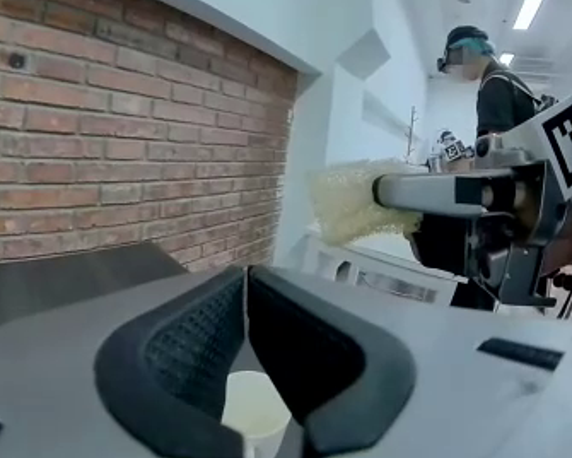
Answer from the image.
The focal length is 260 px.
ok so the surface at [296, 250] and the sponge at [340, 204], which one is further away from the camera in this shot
The surface at [296, 250]
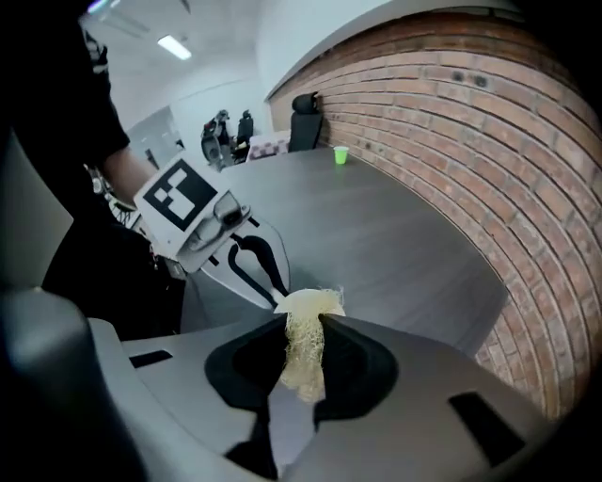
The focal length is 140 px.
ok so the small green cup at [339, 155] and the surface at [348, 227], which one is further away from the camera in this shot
The small green cup at [339, 155]
